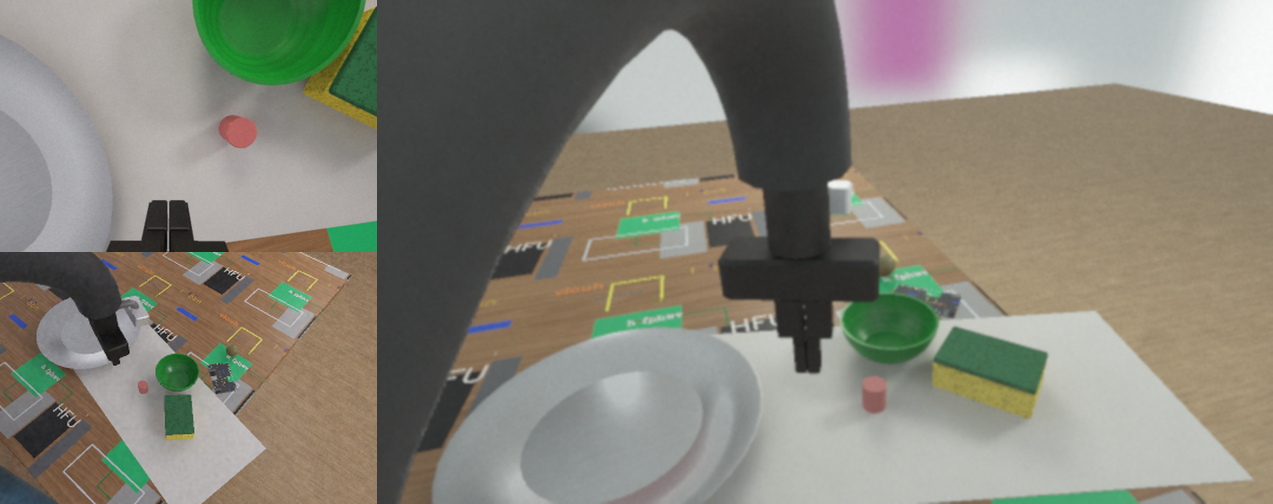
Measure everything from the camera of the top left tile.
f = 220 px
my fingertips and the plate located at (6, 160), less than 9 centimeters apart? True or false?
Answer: False.
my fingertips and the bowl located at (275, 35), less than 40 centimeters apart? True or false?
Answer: True.
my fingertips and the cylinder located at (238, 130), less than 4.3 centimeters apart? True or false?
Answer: False.
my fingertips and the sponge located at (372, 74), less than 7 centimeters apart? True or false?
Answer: False.
